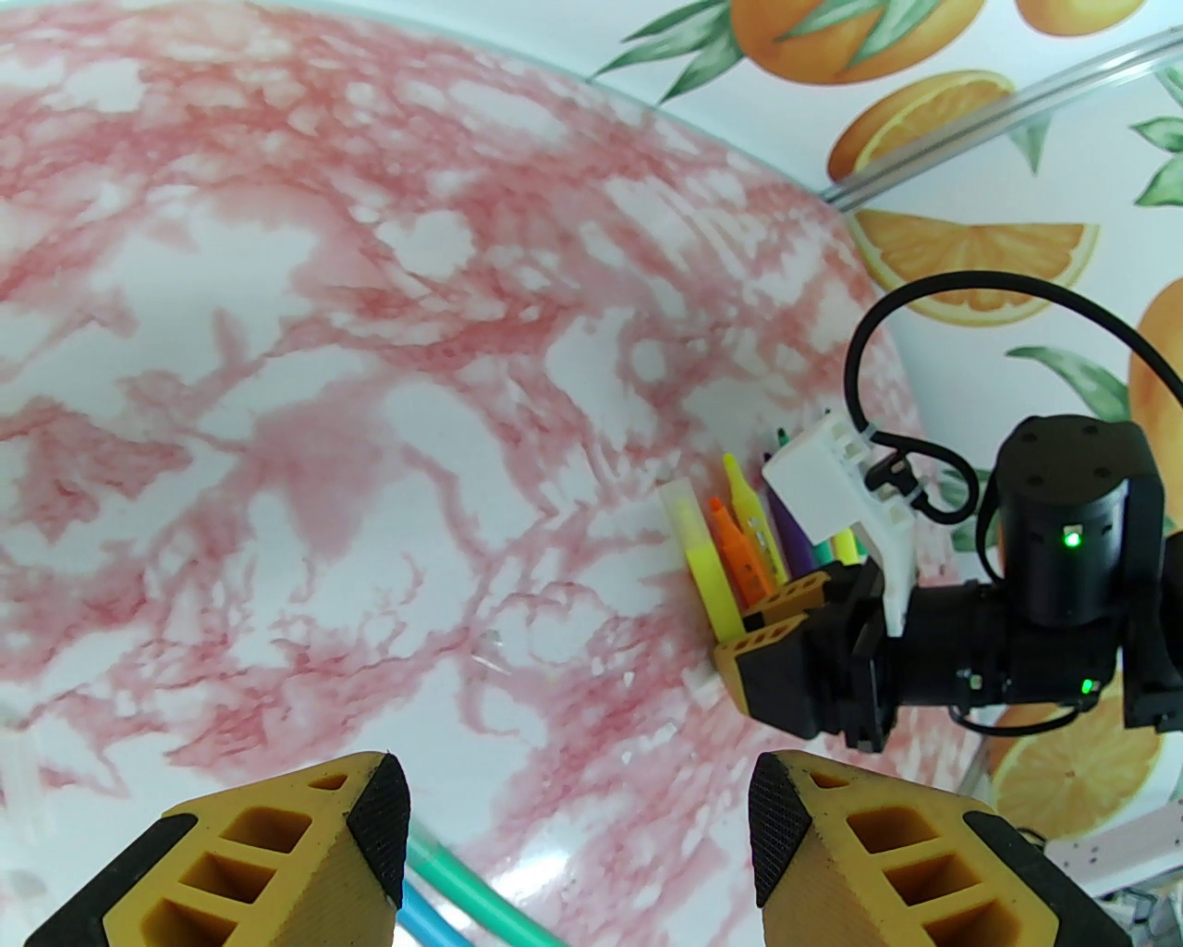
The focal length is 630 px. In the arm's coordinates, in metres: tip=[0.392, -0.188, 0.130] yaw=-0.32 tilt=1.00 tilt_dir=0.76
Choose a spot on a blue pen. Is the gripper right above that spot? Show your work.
Blue pen: at (424, 915)
Spot straight below the gripper: (321, 723)
Offset right in the image ≈ 0.032 m
Offset up in the image ≈ -0.070 m
Image right, in the arm's axes = (cos(yaw), sin(yaw)) = (cos(-0.32), sin(-0.32)) = (0.949, -0.315)
Image up, in the arm's axes = (-sin(yaw), cos(yaw)) = (0.315, 0.949)
Move = offset right × image right + offset up × image up = 0.032 × (0.949, -0.315) + (-0.070) × (0.315, 0.949) = (0.008, -0.077) m
Goal = tip + move = (0.392, -0.188) + (0.008, -0.077) = (0.400, -0.265) m
Distance to move = √(0.008² + (-0.077)²) = 0.077 m
Lined up (within 0.02 m)? 0.077 ≥ 0.02, so no
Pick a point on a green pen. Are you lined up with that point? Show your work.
Green pen: at (471, 902)
Spot straight below the gripper: (321, 723)
Offset right in the image ≈ 0.055 m
Offset up in the image ≈ -0.069 m
Image right, in the arm's axes = (cos(yaw), sin(yaw)) = (cos(-0.32), sin(-0.32)) = (0.949, -0.315)
Image up, in the arm's axes = (-sin(yaw), cos(yaw)) = (0.315, 0.949)
Move = offset right × image right + offset up × image up = 0.055 × (0.949, -0.315) + (-0.069) × (0.315, 0.949) = (0.030, -0.083) m
Goal = tip + move = (0.392, -0.188) + (0.030, -0.083) = (0.422, -0.271) m
Distance to move = √(0.030² + (-0.083)²) = 0.088 m
Lined up (within 0.02 m)? 0.088 ≥ 0.02, so no
